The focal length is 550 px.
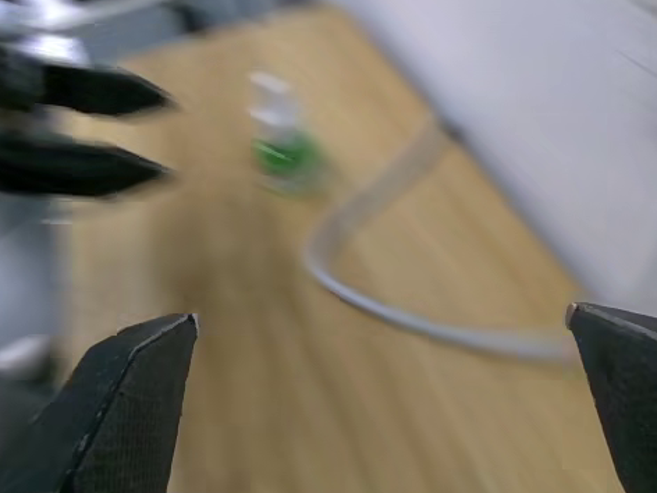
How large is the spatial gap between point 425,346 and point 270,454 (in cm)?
11.4

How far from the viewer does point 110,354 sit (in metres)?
0.078

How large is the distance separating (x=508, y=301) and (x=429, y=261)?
61mm

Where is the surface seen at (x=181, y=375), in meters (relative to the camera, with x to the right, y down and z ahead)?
(-0.026, 0.023, 0.095)

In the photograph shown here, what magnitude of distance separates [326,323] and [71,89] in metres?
0.204

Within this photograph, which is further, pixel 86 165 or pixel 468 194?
pixel 468 194

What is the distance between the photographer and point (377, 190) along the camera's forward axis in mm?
426

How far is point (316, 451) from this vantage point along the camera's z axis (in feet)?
1.004

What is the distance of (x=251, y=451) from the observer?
0.309 m

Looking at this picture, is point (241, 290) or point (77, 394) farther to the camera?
point (241, 290)

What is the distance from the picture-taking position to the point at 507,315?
13.35 inches

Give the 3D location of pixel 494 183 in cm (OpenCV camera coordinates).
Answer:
(12.8, -4.8, 41.6)

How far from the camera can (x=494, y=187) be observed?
0.410 m

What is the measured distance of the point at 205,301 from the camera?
1.239ft

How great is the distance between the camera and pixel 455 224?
1.288 feet

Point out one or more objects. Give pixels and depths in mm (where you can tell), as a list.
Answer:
- bottle (280,134): 429 mm
- cable (408,318)

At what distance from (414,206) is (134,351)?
34.8 centimetres

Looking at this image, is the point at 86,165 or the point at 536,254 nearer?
the point at 86,165
